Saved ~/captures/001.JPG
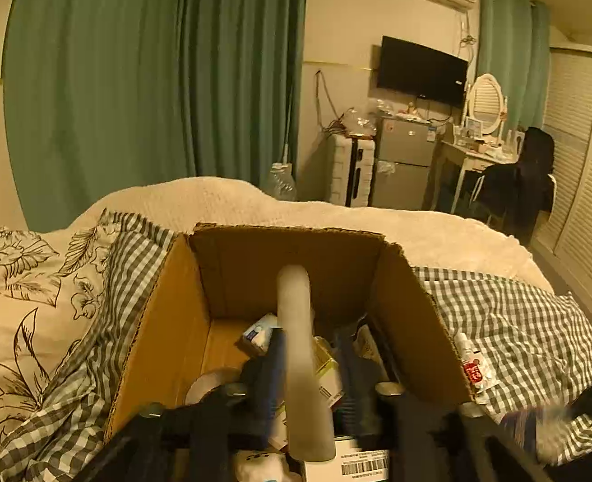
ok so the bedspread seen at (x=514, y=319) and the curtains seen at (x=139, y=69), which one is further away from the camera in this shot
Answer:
curtains
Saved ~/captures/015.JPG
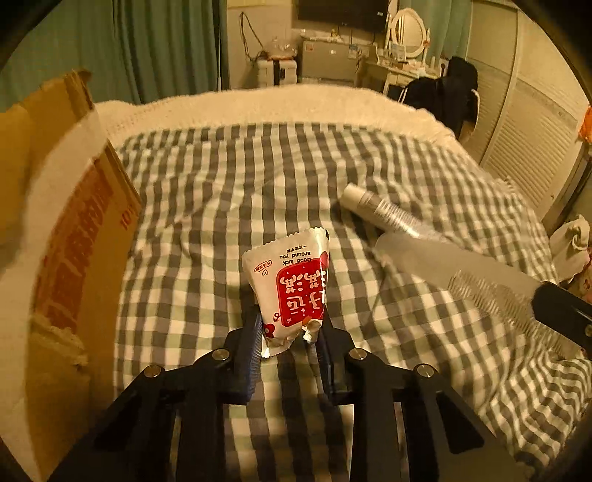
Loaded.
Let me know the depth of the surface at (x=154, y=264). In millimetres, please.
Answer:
149
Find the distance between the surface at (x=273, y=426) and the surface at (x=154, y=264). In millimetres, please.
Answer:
134
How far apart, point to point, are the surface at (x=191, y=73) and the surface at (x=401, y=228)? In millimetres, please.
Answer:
2110
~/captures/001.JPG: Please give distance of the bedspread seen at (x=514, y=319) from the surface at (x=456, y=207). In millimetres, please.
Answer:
1672
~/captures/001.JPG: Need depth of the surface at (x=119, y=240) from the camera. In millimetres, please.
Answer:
389
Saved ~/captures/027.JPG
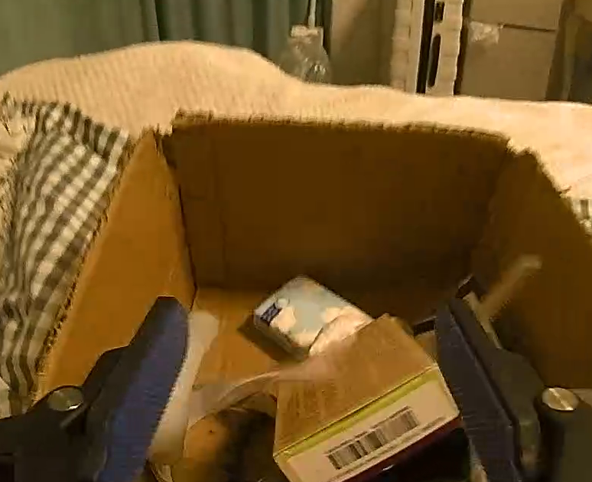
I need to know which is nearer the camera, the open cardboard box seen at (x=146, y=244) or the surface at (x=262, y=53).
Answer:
open cardboard box seen at (x=146, y=244)
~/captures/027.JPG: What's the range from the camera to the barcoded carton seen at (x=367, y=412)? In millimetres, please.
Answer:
171
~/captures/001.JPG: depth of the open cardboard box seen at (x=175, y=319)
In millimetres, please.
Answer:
234
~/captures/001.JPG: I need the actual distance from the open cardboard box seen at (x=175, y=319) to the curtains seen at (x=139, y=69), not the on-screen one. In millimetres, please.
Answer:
1649
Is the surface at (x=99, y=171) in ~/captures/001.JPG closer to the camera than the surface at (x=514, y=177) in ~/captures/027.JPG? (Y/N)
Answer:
N
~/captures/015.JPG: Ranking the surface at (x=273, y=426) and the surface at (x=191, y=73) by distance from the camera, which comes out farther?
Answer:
surface at (x=191, y=73)
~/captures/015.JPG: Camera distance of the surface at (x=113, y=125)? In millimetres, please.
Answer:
287
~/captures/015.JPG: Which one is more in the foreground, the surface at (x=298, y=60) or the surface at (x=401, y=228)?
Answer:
surface at (x=401, y=228)
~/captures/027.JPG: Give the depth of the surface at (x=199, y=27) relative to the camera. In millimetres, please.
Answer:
2060
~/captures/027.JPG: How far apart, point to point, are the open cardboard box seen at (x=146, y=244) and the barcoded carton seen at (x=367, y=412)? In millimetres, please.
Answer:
146
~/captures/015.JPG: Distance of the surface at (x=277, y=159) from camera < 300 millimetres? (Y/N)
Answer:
Y
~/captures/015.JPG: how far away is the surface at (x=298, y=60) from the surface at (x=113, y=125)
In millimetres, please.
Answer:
1409
